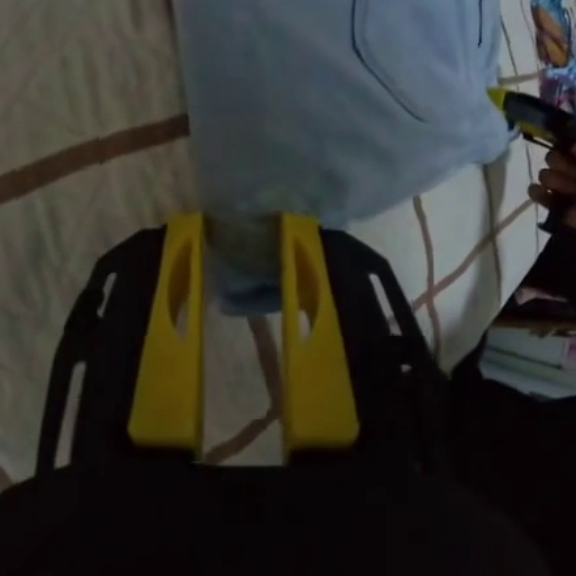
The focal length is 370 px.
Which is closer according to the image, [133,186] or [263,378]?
[133,186]

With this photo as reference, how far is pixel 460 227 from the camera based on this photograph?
420mm

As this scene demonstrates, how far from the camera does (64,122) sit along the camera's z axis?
0.15m

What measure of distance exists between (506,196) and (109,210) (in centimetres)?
56.5

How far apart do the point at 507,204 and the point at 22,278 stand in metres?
0.62

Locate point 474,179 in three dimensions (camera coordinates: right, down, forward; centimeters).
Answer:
(25.0, -13.1, 43.8)

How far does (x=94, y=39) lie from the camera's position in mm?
150

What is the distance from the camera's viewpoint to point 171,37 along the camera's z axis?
0.17 metres

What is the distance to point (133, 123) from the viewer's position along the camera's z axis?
0.17 metres

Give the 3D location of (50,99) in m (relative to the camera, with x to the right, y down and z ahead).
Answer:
(-0.122, -0.094, 0.145)

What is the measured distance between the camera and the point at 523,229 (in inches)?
22.83

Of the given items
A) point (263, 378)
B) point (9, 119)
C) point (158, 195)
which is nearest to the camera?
point (9, 119)

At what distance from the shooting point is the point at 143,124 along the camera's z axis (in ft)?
0.58

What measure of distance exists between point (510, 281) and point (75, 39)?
0.66 metres

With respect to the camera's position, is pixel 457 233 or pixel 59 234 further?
pixel 457 233

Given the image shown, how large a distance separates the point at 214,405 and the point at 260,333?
59 mm

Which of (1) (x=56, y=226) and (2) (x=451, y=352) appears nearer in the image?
(1) (x=56, y=226)

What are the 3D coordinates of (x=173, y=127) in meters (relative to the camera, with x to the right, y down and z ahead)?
(-0.065, -0.092, 0.189)

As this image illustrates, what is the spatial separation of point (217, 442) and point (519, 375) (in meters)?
1.95

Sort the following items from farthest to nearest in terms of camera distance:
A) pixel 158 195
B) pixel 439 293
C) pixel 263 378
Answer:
pixel 439 293 > pixel 263 378 > pixel 158 195

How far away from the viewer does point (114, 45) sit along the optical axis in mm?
157

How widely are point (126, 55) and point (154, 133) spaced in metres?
0.05

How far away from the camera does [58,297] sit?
0.17m
